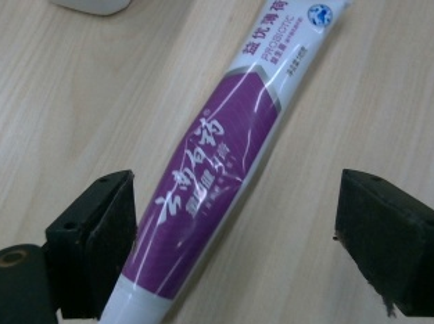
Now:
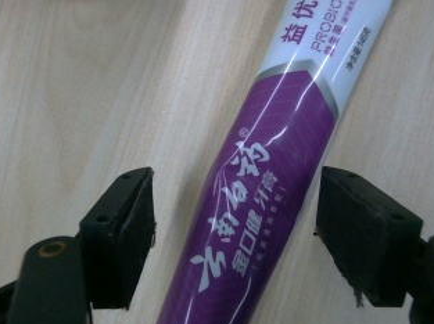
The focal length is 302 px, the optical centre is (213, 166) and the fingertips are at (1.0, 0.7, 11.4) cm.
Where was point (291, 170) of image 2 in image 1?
[241, 145]
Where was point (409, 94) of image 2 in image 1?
[343, 103]
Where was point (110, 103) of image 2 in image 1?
[116, 95]
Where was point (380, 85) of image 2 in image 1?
[321, 94]
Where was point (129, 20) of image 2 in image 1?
[140, 37]
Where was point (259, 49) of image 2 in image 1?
[232, 62]
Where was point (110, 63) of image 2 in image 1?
[121, 66]
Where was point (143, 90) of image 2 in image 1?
[142, 87]
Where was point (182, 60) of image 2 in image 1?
[174, 67]
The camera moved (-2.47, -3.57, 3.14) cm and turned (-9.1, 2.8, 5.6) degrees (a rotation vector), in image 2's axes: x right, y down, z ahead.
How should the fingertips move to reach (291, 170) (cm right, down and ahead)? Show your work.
In image 1: (241, 145)
Lens distortion: small
Without the rotation = (241, 145) rotated by (9.1, -2.8, -5.6) degrees = (222, 94)
Shift in y = 94 - 170 = -76 px
Pixels from centre = 94 - 166 = -72 px
Depth = (focal length * move down - pixels from centre * move ahead) / shift = (302 * (-3.57) - (-72) * 3.14) / (-76) = (-1078.14 - (-226.08)) / (-76) = -852.06 / (-76) = 11.2 cm
Right of the camera = (x - centre x) * depth / focal length = (291 - 213) * 11.2 / 302 = 2.9 cm
Down from the camera = (y - centre y) * depth / focal length = (170 - 166) * 11.2 / 302 = 0.1 cm
From the fingertips = (right, down, depth) - fingertips = (2.9, 0.1, 11.2) - (1.0, 0.7, 11.4) = (1.9, -0.6, -0.2) cm
Would closing now pinch that exact spot? yes
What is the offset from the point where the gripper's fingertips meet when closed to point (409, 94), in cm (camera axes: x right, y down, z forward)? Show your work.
In image 1: (343, 103)
Lens distortion: small
Without the rotation = (343, 103) rotated by (9.1, -2.8, -5.6) degrees = (323, 40)
Shift in x = 323 - 409 = -86 px
Pixels from centre = 323 - 213 = 110 px
Depth = (focal length * move right - pixels from centre * move ahead) / shift = (302 * (-2.47) - 110 * 3.14) / (-86) = (-745.94 - 345.4) / (-86) = -1091.34 / (-86) = 12.7 cm
Right of the camera = (x - centre x) * depth / focal length = (409 - 213) * 12.7 / 302 = 8.2 cm
Down from the camera = (y - centre y) * depth / focal length = (94 - 166) * 12.7 / 302 = -3.0 cm
From the fingertips = (right, down, depth) - fingertips = (8.2, -3.0, 12.7) - (1.0, 0.7, 11.4) = (7.2, -3.7, 1.3) cm
Would closing now pinch that exact spot? no
